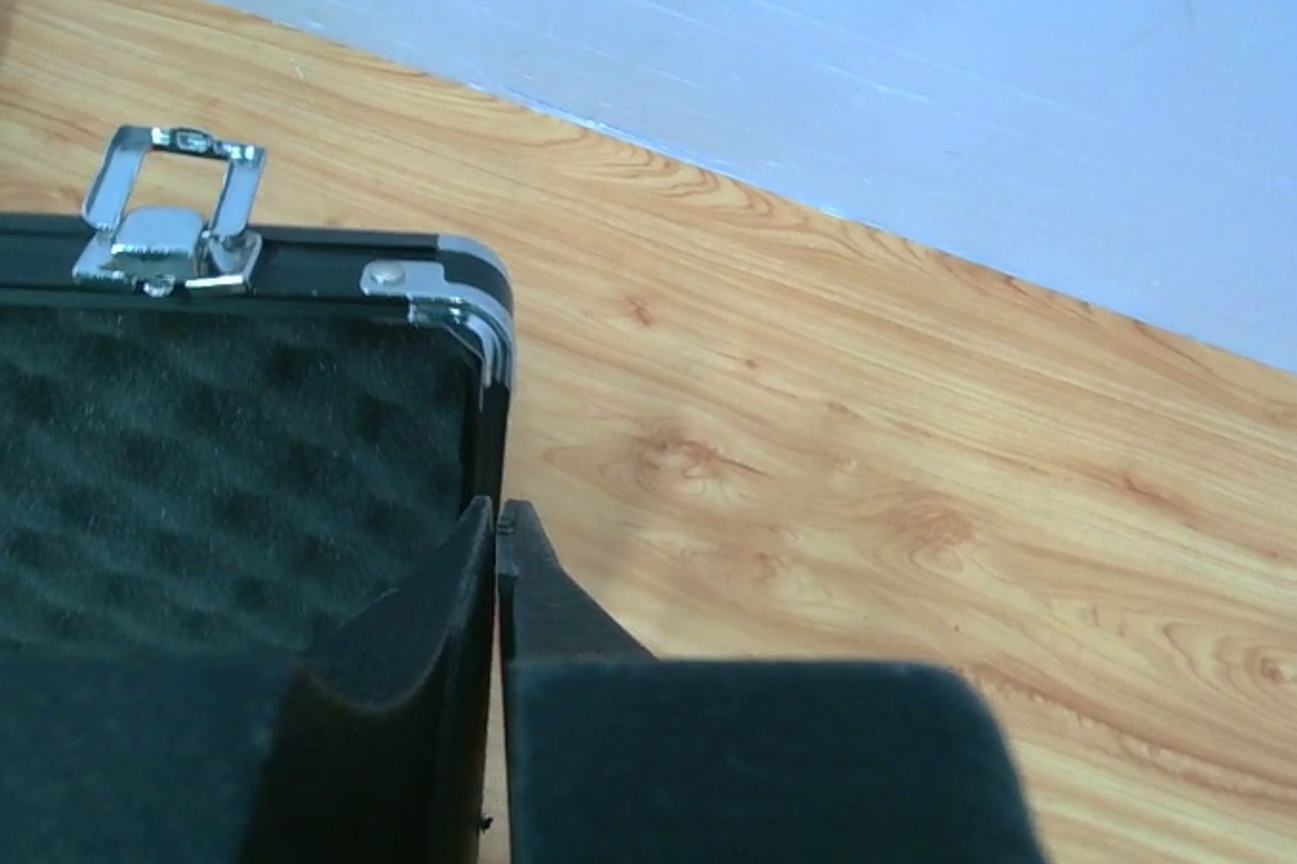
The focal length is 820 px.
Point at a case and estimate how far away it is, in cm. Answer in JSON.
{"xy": [119, 428], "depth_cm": 17.4}
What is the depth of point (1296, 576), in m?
0.37
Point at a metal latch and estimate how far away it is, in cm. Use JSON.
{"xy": [159, 250], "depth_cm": 13.0}
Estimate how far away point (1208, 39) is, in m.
0.27
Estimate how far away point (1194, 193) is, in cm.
32.8
